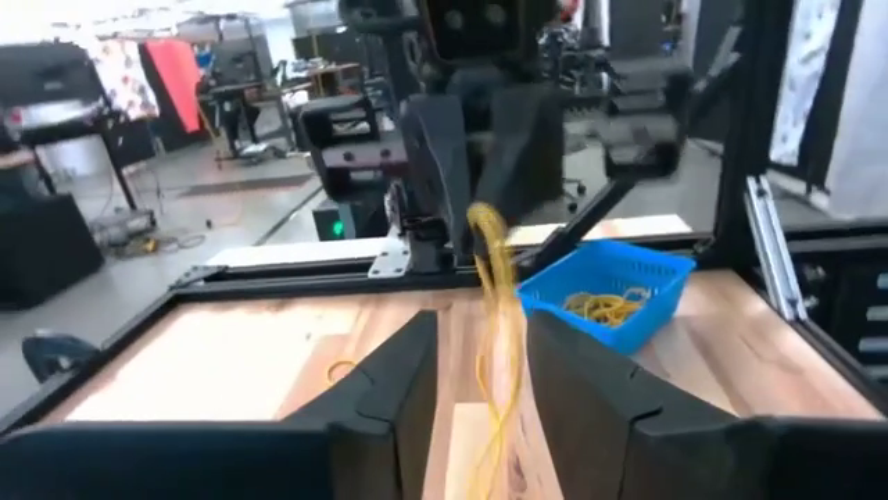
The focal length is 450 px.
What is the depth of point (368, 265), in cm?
63.0
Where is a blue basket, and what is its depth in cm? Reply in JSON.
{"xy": [608, 265], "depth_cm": 51.0}
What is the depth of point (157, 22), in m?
4.37
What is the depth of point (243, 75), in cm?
484.9
